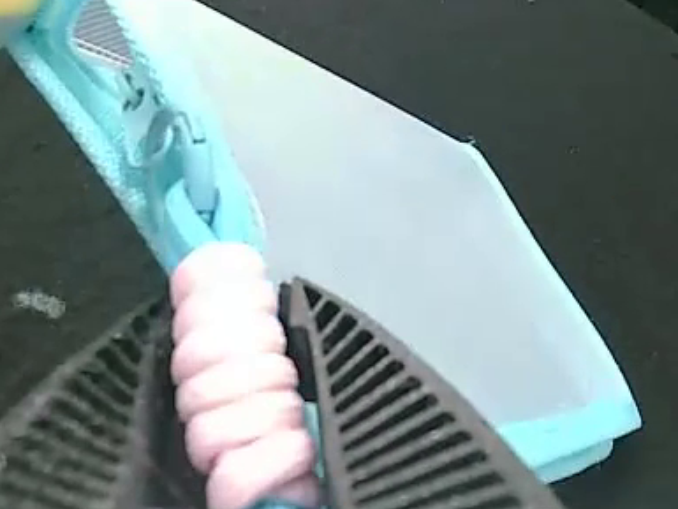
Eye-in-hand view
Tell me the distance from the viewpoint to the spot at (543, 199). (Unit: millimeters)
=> That's 325 millimeters.
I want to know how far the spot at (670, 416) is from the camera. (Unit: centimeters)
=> Somewhere near 27.7 centimeters.
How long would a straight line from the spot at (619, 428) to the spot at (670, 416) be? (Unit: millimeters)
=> Close to 38 millimeters.
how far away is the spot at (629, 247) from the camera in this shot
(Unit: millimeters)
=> That's 318 millimeters.
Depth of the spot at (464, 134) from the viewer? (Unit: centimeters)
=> That's 33.8 centimeters.
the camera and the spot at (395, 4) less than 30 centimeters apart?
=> Nope
